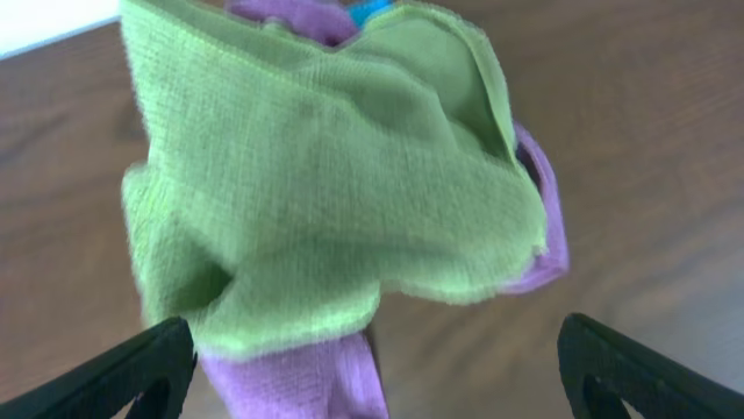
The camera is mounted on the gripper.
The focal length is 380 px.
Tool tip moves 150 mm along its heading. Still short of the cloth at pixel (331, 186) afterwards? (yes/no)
no

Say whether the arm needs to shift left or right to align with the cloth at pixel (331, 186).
left

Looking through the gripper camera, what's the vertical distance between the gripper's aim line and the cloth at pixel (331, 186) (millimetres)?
up by 17 mm

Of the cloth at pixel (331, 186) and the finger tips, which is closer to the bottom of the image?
the finger tips

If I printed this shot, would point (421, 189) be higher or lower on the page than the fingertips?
higher

